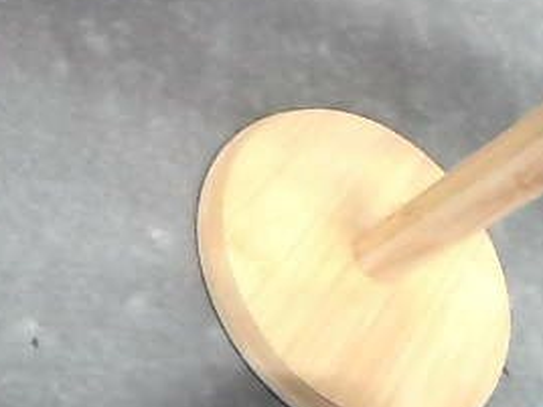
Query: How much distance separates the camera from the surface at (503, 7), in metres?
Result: Looks like 0.564m.
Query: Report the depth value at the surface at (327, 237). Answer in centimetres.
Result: Approximately 38.0cm.
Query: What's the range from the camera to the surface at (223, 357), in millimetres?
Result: I'd say 341mm.
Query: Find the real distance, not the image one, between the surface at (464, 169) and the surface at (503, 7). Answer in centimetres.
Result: approx 25.2cm
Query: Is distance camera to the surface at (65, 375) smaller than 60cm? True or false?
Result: true
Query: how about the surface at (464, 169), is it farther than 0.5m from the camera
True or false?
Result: false
